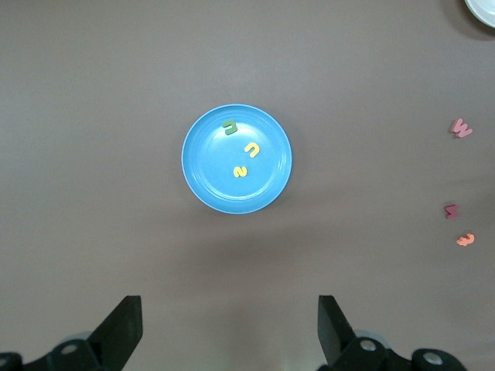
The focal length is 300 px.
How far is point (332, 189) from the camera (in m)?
0.57
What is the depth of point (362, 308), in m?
0.62
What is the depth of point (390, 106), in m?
0.54
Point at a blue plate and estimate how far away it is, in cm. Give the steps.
Location: (208, 162)
Opposite edges: (197, 119), (276, 198)
Span in the image = sqrt((276 - 197)^2 + (198 - 119)^2) = 112 px
Real span: about 19.8 cm
Distance = focal length * real span / span in the image = 300 * 19.8 / 112 = 53.0 cm
